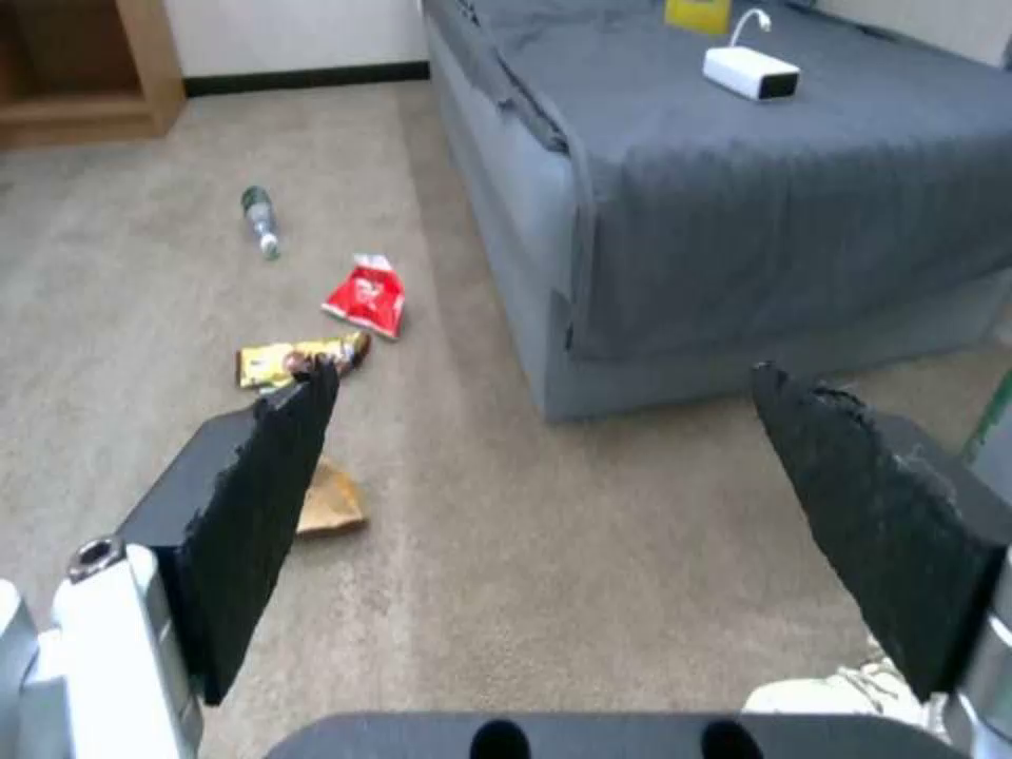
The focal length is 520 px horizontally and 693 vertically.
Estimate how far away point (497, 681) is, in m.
0.53
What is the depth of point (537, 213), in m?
0.58
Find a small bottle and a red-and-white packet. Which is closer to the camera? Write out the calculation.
Small bottle: at (257, 209), depth: about 106.3 cm
Red-and-white packet: at (367, 298), depth: about 89.4 cm
Depths: 89.4 < 106.3
Closer to the camera: red-and-white packet
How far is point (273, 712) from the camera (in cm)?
50.2
